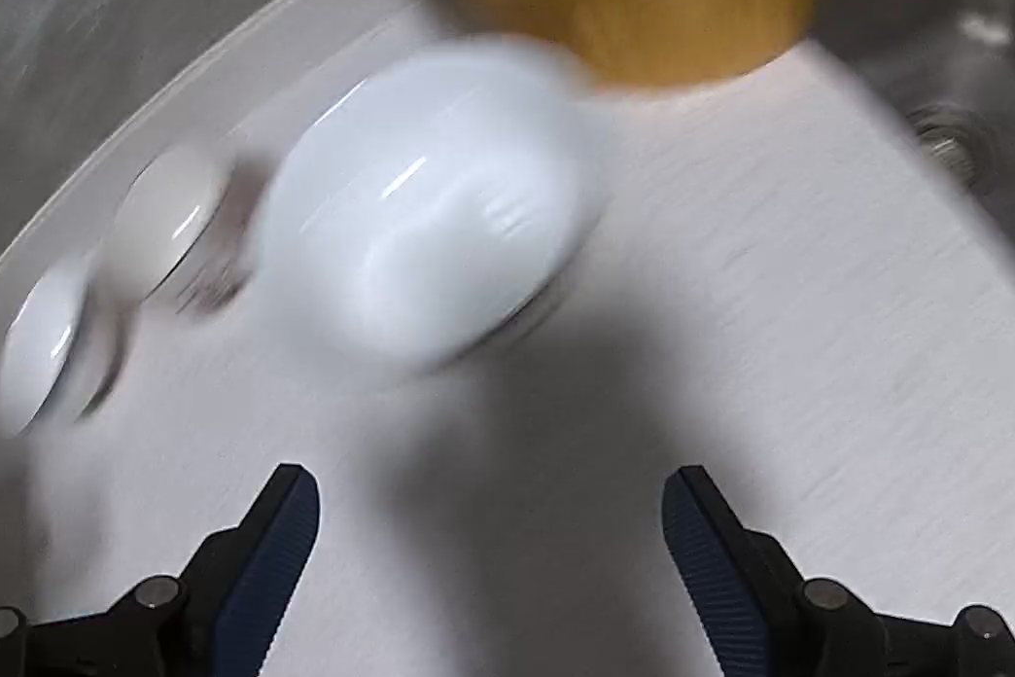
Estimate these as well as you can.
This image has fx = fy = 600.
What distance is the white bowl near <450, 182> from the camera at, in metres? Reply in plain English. The estimated depth of the white bowl near <450, 182> from the camera is 0.313 m.
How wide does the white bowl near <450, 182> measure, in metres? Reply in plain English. The real width of the white bowl near <450, 182> is roughly 0.175 m.
